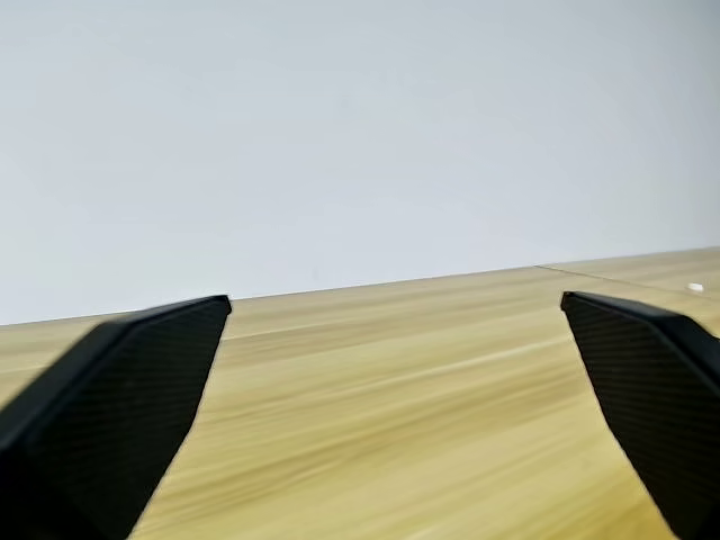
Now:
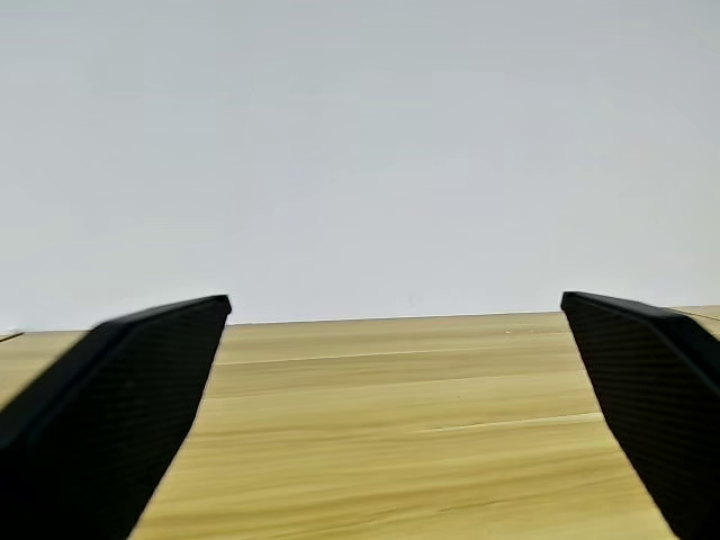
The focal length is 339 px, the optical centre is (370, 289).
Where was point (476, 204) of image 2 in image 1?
[366, 170]
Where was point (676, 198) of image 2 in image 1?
[532, 168]
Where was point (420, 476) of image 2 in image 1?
[316, 431]
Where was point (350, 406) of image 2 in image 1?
[246, 378]
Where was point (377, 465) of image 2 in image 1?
[274, 428]
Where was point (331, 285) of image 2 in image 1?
[219, 256]
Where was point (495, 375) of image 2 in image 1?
[387, 331]
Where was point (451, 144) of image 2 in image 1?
[338, 107]
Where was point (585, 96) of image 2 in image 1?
[459, 68]
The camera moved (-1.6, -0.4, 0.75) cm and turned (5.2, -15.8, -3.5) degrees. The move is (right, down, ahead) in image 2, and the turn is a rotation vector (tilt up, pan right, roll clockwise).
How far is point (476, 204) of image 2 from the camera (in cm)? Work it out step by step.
Match in image 1: (366, 170)
Lens distortion: small
Without the rotation = (366, 170) rotated by (-5.2, 15.8, 3.5) degrees = (467, 203)
Shift in x = 467 - 476 = -9 px, too small to triangulate
Estimated depth: about 68.0 cm
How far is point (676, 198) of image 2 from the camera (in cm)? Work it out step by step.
Match in image 1: (532, 168)
Lens distortion: small
Without the rotation = (532, 168) rotated by (-5.2, 15.8, 3.5) degrees = (669, 196)
Shift in x = 669 - 676 = -7 px, too small to triangulate
Estimated depth: about 73.2 cm
